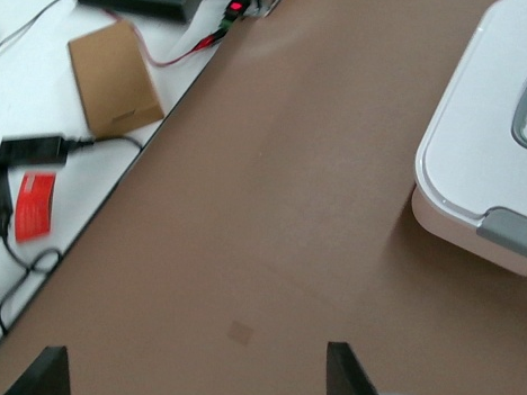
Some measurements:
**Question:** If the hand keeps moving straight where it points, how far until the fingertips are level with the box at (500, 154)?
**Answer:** 0.311 m

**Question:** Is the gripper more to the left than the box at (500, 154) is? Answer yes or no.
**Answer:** yes

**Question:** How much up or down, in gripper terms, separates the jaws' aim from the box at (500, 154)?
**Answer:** up 0.070 m

